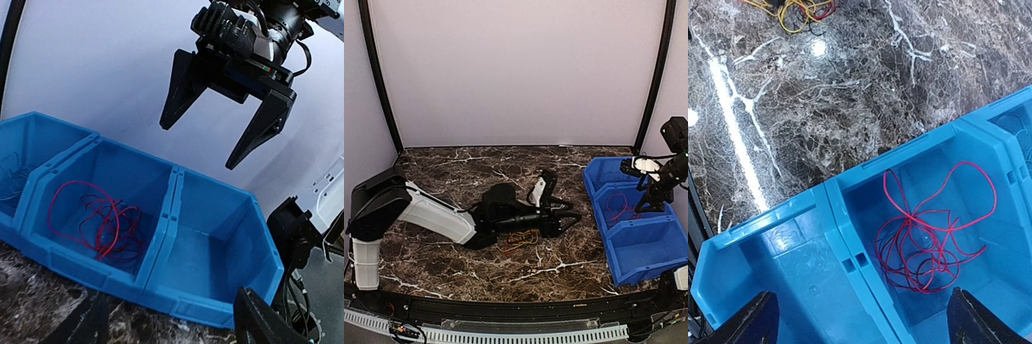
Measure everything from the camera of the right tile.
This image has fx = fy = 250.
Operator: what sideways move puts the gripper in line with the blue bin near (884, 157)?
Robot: 2.0 centimeters to the right.
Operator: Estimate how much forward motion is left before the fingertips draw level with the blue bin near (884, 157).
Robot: 16.6 centimeters.
